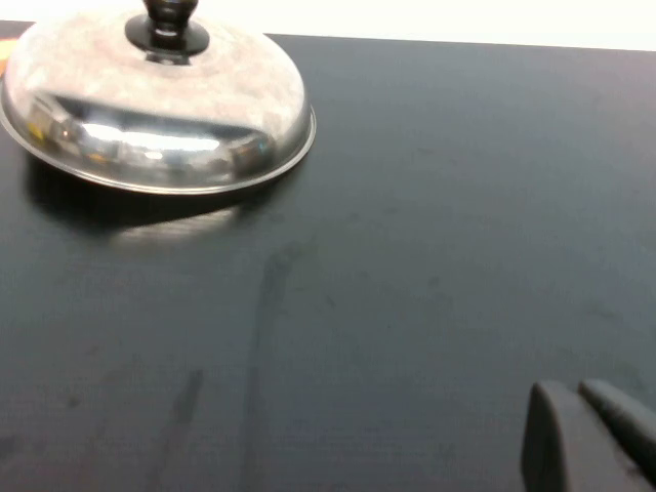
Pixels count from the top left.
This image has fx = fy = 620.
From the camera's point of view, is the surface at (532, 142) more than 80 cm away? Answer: No
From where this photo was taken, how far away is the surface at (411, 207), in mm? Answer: 422 mm
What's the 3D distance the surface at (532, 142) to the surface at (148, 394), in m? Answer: 0.363 m
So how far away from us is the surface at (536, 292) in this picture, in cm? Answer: 37.1 cm
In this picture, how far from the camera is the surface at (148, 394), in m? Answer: 0.291 m
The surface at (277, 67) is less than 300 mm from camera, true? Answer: No
